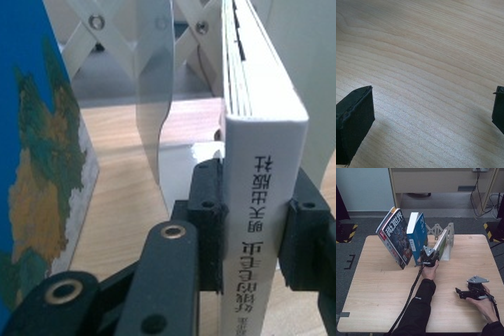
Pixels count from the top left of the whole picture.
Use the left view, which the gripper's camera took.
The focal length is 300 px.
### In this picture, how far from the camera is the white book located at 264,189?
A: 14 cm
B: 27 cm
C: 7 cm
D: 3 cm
C: 7 cm

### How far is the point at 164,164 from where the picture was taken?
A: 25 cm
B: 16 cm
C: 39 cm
A: 25 cm

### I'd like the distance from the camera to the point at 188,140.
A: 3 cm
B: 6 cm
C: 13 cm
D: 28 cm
D: 28 cm

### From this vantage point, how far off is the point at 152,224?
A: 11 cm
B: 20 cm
B: 20 cm

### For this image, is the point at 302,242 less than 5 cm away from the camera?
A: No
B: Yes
A: No

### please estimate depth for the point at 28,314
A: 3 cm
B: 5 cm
B: 5 cm

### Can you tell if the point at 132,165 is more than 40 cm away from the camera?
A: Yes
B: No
B: No

